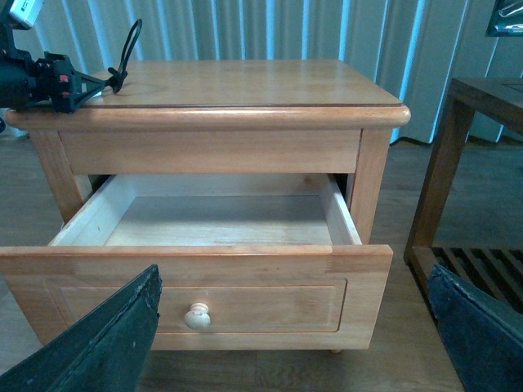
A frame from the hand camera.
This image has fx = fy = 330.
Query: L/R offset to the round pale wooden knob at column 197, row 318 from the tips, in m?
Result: 0.071m to the left
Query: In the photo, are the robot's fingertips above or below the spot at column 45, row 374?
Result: above
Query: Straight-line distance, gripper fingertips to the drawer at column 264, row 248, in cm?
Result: about 20.1cm
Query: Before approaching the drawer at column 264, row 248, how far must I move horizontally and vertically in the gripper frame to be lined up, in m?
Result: 0.006m to the left / 0.120m down
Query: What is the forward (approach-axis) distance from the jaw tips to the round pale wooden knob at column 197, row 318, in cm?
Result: about 13.8cm
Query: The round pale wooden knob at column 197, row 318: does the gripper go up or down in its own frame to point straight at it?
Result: down
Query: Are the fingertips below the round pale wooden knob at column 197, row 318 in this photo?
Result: no
